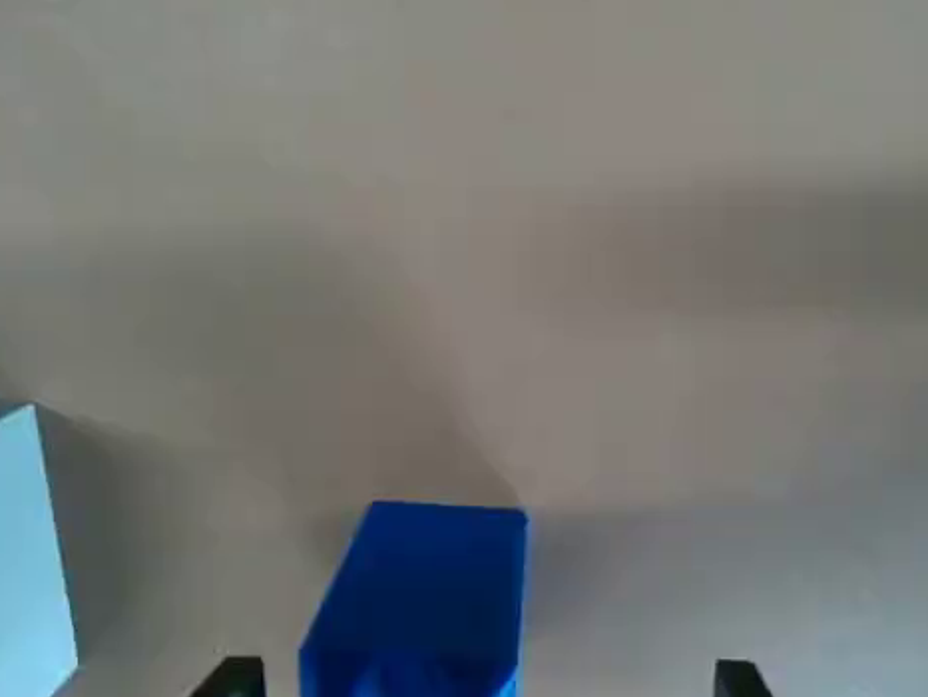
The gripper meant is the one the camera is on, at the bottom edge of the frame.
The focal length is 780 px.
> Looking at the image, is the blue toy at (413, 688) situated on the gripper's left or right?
left
